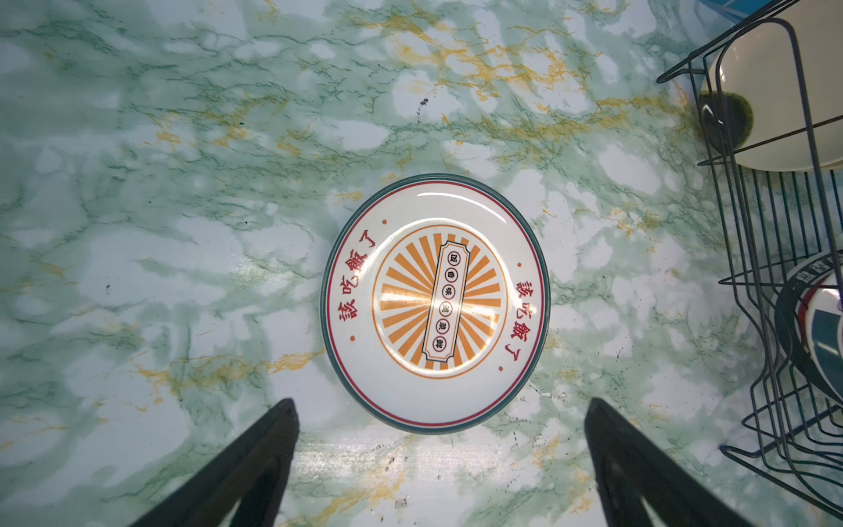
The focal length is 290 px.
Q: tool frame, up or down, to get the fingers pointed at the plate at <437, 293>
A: down
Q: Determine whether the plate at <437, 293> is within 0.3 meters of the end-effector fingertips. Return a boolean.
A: true
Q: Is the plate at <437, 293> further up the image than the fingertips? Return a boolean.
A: true
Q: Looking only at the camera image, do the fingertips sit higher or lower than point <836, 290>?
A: lower
